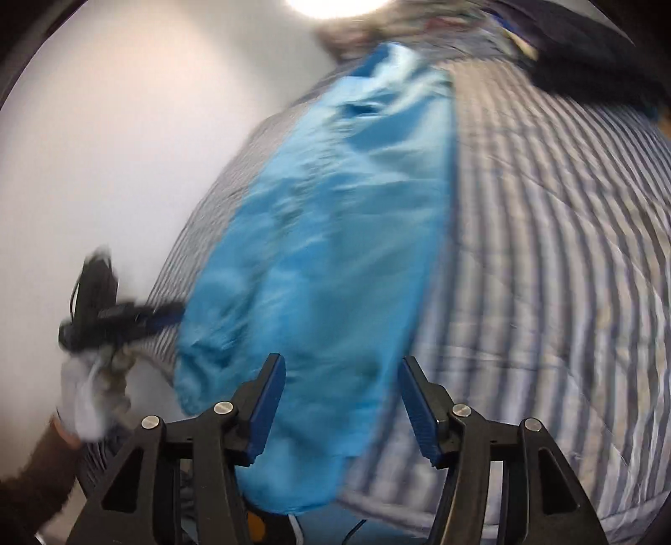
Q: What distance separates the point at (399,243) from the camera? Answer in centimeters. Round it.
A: About 19 centimeters from the camera.
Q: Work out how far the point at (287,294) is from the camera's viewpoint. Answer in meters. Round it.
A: The camera is 0.21 meters from the point at (287,294).
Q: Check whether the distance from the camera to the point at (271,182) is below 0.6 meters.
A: Yes.
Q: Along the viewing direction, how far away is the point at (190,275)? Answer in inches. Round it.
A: Close to 16 inches.
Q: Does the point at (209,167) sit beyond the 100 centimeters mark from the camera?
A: No.
